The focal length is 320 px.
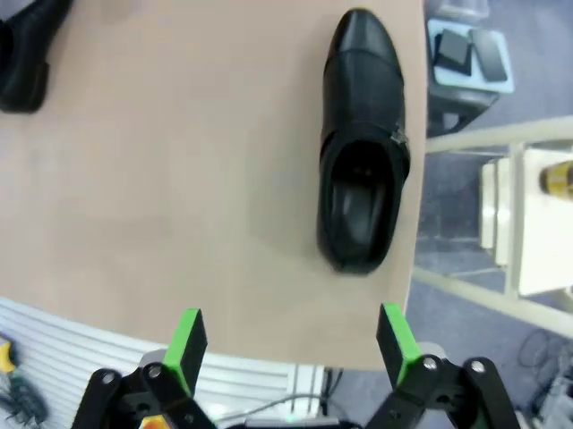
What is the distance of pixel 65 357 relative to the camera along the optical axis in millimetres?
559

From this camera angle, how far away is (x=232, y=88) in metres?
0.34

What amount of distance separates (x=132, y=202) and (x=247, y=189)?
0.474 feet

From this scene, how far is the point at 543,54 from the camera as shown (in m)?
1.08

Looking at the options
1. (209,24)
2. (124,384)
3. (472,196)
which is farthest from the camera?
(472,196)

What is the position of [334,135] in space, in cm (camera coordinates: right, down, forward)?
(3.8, -6.8, 25.2)

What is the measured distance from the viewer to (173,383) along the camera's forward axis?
3.32 inches

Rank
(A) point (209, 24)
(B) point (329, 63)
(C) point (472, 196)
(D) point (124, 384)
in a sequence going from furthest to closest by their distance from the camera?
(C) point (472, 196)
(A) point (209, 24)
(B) point (329, 63)
(D) point (124, 384)

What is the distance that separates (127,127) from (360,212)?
0.29 m

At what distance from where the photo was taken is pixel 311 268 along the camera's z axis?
355 mm

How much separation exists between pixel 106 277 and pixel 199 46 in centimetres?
31.2

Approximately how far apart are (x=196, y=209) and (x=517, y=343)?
1.64 meters

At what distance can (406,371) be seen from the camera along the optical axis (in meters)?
0.10

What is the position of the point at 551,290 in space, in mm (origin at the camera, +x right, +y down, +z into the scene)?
(592, 154, 541)

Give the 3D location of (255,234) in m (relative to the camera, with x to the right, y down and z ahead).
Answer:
(-0.034, 0.015, 0.355)

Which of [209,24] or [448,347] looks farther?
[448,347]

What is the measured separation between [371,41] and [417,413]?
314 mm

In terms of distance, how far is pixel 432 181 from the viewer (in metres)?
1.20

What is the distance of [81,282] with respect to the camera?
1.250ft

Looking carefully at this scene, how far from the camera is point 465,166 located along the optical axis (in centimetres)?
117.6

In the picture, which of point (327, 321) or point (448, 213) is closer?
point (327, 321)

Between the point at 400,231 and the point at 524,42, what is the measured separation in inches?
60.03
